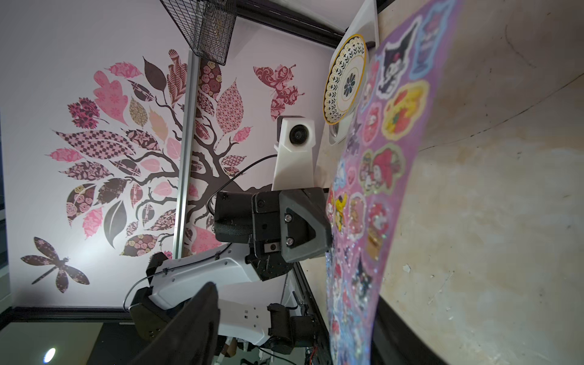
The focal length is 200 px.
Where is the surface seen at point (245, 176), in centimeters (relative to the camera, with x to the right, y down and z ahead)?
(-14.4, 0.2, 74.5)

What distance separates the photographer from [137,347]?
797 millimetres

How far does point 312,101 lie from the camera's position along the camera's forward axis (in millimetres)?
735

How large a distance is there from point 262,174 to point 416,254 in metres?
0.547

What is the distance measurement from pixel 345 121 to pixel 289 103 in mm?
248

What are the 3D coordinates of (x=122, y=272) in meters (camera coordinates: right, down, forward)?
(-0.587, 0.327, 0.737)

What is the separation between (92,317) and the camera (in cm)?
73.1

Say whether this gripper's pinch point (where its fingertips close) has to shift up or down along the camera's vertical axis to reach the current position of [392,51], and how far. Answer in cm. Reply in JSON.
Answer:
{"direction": "up", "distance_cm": 9.5}

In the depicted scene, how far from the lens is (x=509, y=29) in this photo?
22.3 cm

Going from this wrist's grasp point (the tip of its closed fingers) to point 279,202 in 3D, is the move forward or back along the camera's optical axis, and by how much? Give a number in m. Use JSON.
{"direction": "forward", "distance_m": 0.114}

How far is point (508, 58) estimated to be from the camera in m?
0.219

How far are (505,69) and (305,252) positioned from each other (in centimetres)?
28.2

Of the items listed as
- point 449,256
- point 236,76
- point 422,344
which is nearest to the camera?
point 422,344

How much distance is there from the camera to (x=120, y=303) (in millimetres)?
762

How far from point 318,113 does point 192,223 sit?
592mm

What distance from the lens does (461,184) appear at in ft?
0.811

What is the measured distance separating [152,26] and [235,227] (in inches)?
25.76

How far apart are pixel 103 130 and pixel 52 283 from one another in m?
0.540

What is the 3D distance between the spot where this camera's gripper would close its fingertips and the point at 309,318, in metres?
0.544

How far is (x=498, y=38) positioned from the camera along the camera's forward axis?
0.231 m

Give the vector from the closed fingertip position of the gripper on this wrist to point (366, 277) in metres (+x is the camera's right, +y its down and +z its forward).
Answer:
(0.030, -0.014, -0.018)

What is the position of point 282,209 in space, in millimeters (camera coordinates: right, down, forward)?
(-2, 31, 205)

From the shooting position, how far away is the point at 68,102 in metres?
0.597

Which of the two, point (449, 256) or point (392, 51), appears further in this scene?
point (449, 256)

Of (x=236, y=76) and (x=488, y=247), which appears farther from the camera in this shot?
(x=236, y=76)

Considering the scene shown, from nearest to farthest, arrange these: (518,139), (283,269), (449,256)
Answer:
(518,139)
(449,256)
(283,269)

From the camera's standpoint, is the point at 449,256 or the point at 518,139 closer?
the point at 518,139
